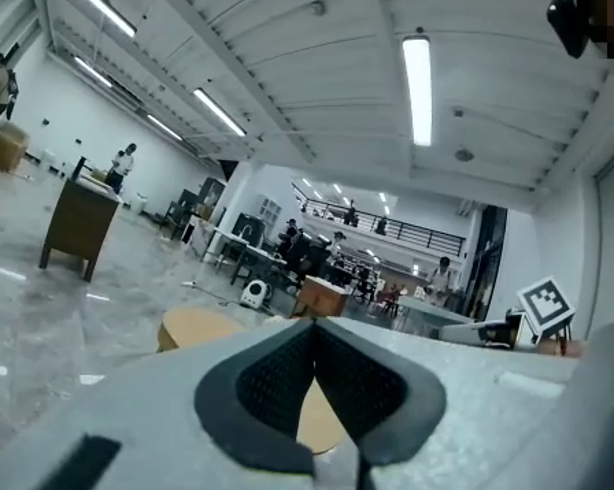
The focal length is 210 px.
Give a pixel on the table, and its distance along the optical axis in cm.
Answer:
[196, 329], 97.4 cm

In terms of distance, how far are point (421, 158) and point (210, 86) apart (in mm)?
3659

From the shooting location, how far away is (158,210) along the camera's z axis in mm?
4782

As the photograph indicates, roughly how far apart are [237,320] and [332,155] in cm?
314.3

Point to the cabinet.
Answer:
[80, 223]

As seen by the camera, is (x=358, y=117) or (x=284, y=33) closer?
(x=284, y=33)

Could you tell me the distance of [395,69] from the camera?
4.299ft

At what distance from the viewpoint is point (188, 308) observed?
3.692 ft

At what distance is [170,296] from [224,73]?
3112 millimetres

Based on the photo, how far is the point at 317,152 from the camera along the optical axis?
12.245 ft

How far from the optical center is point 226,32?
153.9 cm

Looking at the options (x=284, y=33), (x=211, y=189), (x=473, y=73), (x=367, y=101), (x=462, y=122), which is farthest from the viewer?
(x=211, y=189)

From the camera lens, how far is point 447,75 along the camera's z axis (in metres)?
1.261

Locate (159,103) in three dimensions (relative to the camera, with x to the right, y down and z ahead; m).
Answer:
(-3.666, -3.321, 3.709)

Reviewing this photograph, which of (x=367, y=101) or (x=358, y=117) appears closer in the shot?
(x=367, y=101)

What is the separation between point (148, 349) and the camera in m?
1.169

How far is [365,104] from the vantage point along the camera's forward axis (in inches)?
81.93

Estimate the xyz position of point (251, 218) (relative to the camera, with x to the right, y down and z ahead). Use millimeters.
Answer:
(-1278, -598, 4633)

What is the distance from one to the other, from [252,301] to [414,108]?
308.3 cm
